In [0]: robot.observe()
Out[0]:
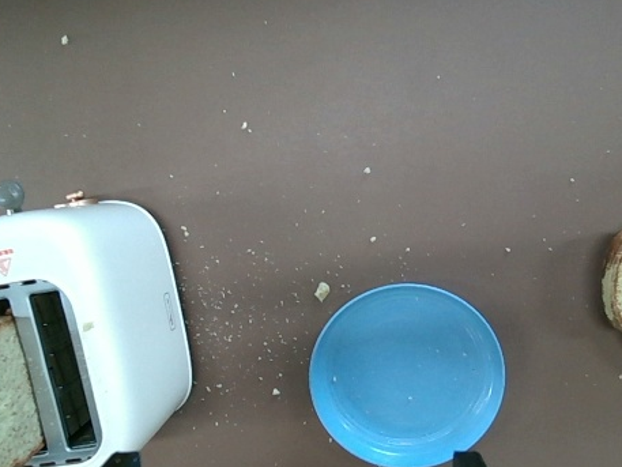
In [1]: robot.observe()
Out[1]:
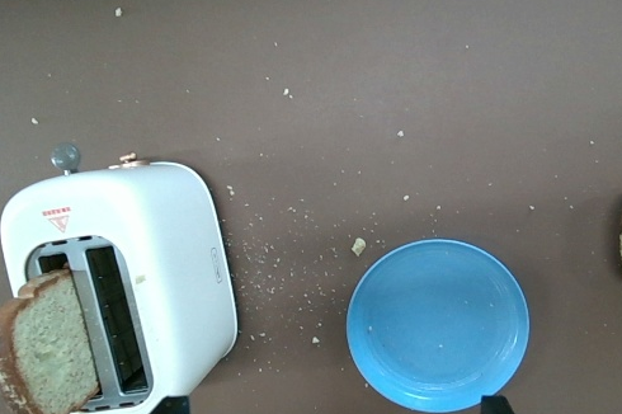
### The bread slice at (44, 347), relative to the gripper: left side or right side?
Left, as far as I can tell.

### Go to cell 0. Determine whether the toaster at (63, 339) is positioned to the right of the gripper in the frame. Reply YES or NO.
NO

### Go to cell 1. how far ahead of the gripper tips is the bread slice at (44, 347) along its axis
Roughly 7.8 inches ahead of the tips.

